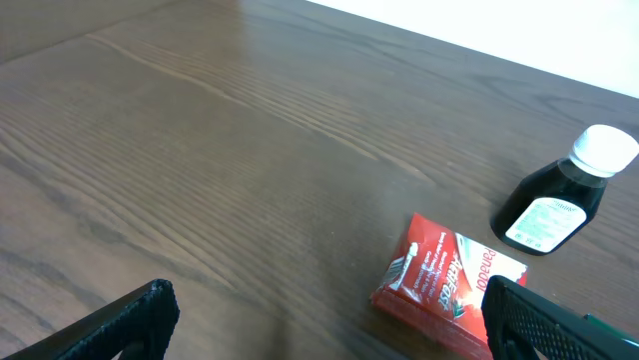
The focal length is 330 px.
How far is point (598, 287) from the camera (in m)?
0.254
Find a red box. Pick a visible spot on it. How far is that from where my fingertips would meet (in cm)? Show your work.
Where the fingertips would meet: pixel (318, 295), depth: about 9.5 cm
Red box: pixel (442, 268), depth: about 21.5 cm
Ahead = object depth - fingertip depth = 21.5 - 9.5 = 12.0 cm
Right of the fingertips: about 8.1 cm
Down from the fingertips: about 2.5 cm
Straight-line distance = sqrt(ahead^2 + right^2 + down^2) = sqrt(12.0^2 + 8.1^2 + 2.5^2) = 14.7 cm
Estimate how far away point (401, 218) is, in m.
0.284
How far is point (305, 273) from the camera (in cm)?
24.1
